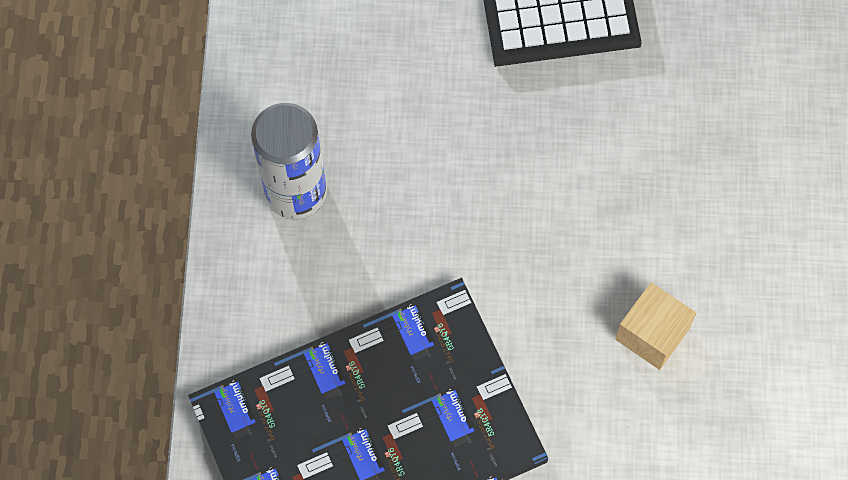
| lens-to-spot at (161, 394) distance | 2.47 m |
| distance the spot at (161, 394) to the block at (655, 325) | 1.08 m |
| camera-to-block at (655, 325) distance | 1.54 m |
